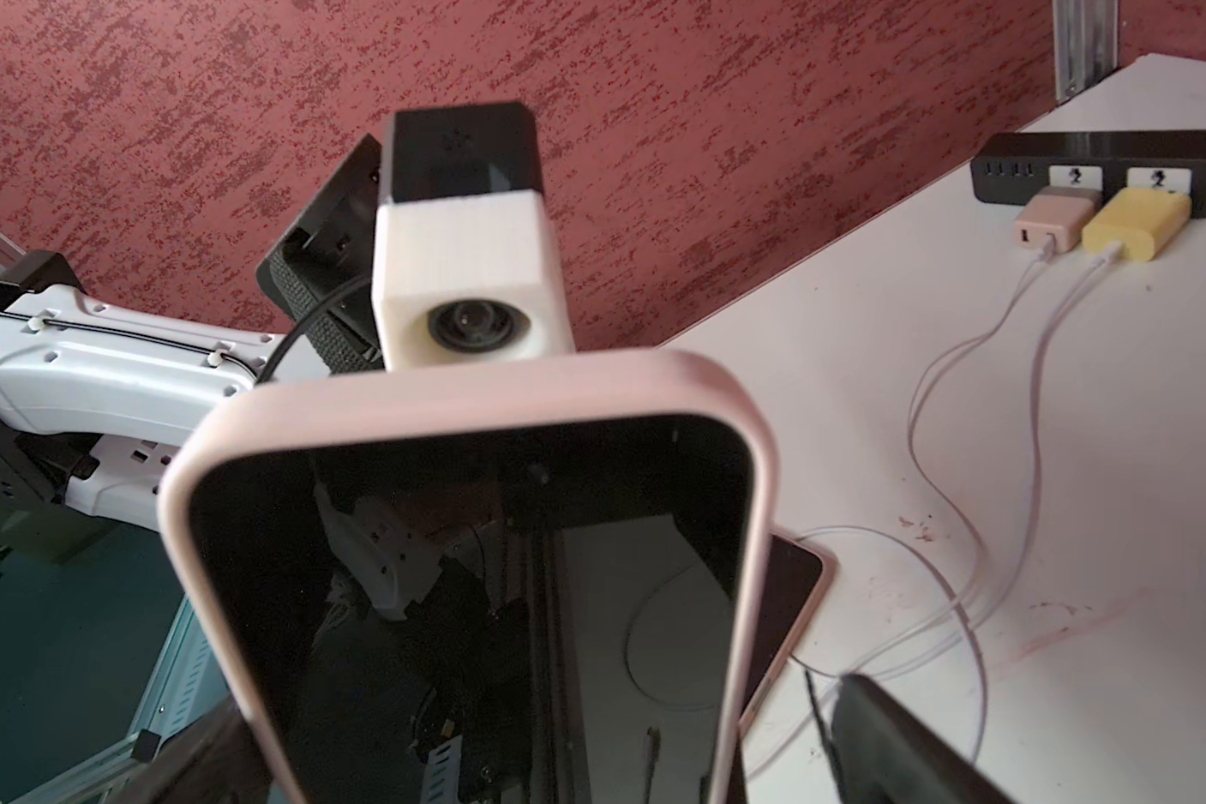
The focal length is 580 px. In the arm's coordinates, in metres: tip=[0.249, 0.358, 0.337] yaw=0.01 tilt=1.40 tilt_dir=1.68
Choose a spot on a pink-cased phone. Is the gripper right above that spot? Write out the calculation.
Pink-cased phone: pixel (615, 384)
Going straight down, the gripper lands at: (548, 711)
Gap right in the picture ≈ 0.036 m
Gap up in the picture ≈ 0.007 m
Picture right, in the arm's axes = (cos(yaw), sin(yaw)) = (cos(0.01), sin(0.01)) = (1.000, 0.010)
Picture up, in the arm's axes = (-sin(yaw), cos(yaw)) = (-0.010, 1.000)
Move = gap right · picture right + gap up · picture up = 0.036 · (1.000, 0.010) + 0.007 · (-0.010, 1.000) = (0.036, 0.007) m
Target = tip + move = (0.249, 0.358) + (0.036, 0.007) = (0.285, 0.365) m
Length of the move = √(0.036² + 0.007²) = 0.037 m
Lined up (within 0.02 m)? 0.037 ≥ 0.02, so no
